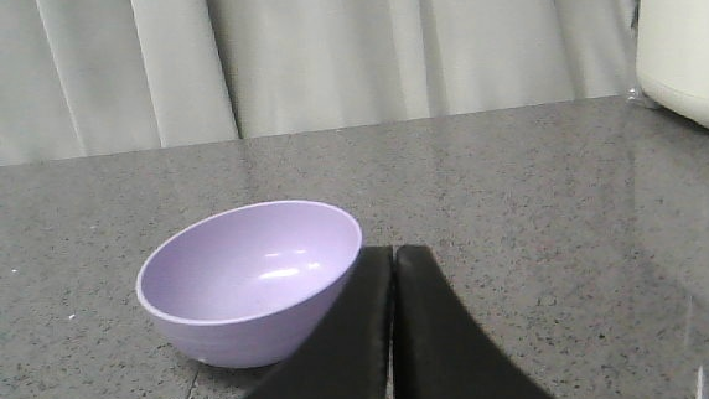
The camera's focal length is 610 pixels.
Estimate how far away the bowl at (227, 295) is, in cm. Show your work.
Physical span ≈ 12.9 cm
Edge pixels: (178, 349), (316, 202)
Span in pixels = √((316 − 178)² + (349 − 202)²) = 202 px
Depth = focal length × physical span ÷ span in pixels = 610 × 12.9 ÷ 202 = 39.0 cm
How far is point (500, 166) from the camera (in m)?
0.595
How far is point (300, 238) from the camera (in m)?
0.426
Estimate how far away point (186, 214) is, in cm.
56.9
